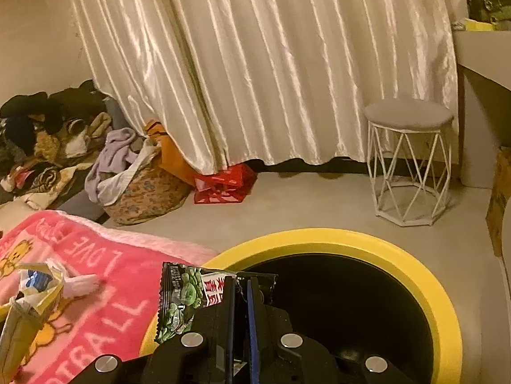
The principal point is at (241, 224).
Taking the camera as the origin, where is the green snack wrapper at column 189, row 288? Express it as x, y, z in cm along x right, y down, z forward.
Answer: (-2.9, 3.9, 14.5)
